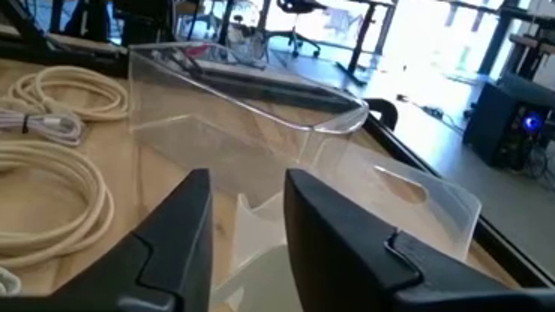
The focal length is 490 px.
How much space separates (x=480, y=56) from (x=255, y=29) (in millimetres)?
2337

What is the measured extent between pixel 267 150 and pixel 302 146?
0.119 feet

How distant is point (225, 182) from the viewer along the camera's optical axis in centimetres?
49.9

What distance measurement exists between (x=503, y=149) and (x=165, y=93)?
3.269m

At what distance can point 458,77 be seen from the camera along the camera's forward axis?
4.981 metres

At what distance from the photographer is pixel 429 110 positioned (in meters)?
4.268

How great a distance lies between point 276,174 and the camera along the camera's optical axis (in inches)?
18.40

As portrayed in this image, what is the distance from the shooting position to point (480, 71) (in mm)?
5197

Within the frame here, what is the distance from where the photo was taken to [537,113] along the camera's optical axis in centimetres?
333.4

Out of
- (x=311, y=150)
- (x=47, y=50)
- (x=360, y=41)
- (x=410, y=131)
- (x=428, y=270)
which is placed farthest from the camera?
(x=360, y=41)

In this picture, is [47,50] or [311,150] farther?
[47,50]

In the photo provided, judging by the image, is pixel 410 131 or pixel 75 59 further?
pixel 410 131

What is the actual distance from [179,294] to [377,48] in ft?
16.819

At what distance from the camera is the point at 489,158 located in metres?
3.417

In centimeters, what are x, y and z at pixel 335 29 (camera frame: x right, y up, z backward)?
(54.9, 123.6, -478.5)

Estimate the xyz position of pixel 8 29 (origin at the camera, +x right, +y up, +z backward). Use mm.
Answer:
(-425, 199, -711)

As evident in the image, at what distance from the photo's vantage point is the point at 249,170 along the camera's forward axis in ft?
1.581

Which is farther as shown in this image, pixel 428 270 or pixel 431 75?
pixel 431 75

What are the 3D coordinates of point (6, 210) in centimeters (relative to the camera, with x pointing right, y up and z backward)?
(-21.5, -4.4, -36.9)

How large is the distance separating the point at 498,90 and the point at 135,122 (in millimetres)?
3357

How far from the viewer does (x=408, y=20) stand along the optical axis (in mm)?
4994

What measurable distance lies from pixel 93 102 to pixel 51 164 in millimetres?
190

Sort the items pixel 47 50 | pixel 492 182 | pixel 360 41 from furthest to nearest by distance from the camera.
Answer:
pixel 360 41, pixel 492 182, pixel 47 50
